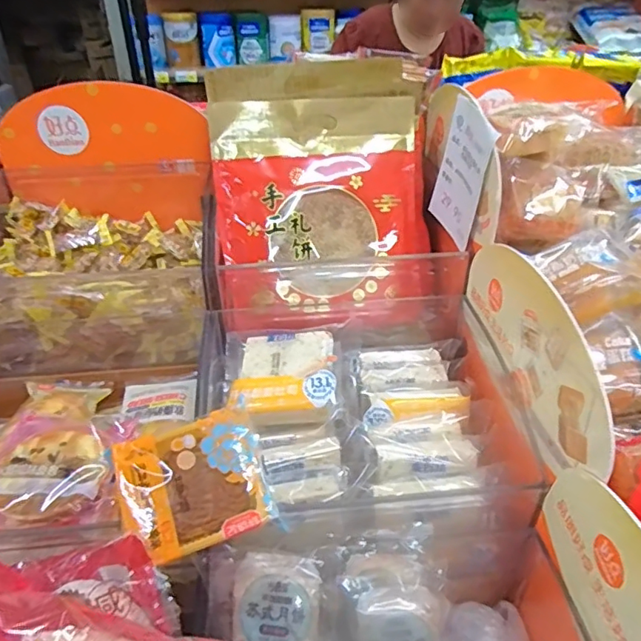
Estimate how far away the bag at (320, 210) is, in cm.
68.8
